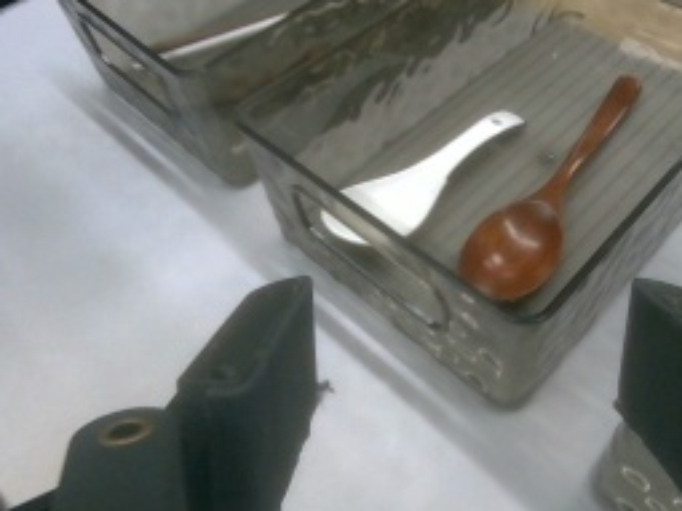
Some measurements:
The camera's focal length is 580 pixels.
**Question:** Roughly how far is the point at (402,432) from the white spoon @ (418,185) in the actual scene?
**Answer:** 12.0 centimeters

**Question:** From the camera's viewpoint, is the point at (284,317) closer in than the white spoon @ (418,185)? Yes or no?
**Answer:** yes

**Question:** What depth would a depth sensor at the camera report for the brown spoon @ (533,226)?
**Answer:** 25.2 centimeters

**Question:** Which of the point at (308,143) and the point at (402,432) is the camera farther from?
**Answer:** the point at (308,143)

